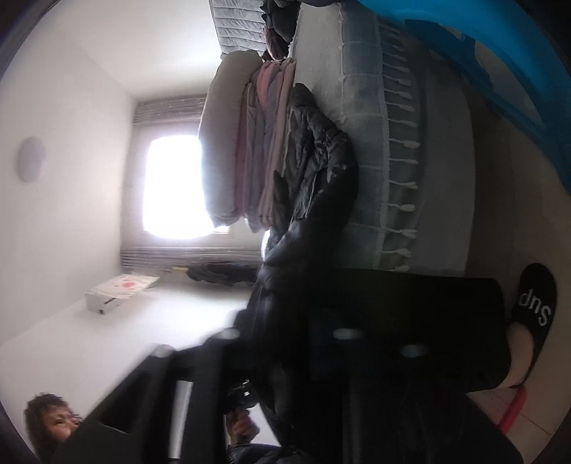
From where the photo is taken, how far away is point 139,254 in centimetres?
260.8

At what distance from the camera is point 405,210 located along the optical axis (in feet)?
0.737

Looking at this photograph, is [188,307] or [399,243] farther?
[188,307]

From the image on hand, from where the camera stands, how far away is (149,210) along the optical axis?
8.681 feet

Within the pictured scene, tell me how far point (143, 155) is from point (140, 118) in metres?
0.646

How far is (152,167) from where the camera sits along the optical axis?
2600 millimetres

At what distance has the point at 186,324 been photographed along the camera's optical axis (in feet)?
5.926

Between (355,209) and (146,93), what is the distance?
3.604 meters

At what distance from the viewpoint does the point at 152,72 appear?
5.879ft

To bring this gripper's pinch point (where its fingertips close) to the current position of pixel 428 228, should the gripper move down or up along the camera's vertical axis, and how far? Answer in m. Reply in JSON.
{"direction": "up", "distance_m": 0.049}

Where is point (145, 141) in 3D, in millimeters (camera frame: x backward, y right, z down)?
(-2527, -2111, -1450)

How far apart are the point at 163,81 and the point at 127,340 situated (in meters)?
3.102

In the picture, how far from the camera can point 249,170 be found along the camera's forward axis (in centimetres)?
103.9

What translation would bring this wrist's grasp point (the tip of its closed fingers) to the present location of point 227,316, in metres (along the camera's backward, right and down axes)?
(-1.953, -0.608, 0.757)

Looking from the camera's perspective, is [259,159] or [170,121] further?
[170,121]

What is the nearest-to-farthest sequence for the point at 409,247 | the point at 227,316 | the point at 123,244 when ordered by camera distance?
the point at 409,247 < the point at 227,316 < the point at 123,244

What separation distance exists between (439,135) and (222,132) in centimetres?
92.3

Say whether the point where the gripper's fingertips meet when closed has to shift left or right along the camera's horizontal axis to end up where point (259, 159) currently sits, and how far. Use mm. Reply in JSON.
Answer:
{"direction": "left", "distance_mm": 134}

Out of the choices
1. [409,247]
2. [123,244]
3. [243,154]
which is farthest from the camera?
[123,244]

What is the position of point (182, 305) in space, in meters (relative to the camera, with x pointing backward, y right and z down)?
(-2.148, -1.146, 0.732)

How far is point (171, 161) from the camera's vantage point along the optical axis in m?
2.644

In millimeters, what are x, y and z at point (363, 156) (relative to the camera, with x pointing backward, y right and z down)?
(-235, 91, -97)

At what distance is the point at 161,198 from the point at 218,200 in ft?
7.042

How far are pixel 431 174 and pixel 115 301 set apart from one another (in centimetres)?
260.9

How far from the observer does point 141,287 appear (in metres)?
2.004

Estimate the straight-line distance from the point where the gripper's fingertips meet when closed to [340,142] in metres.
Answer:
0.204
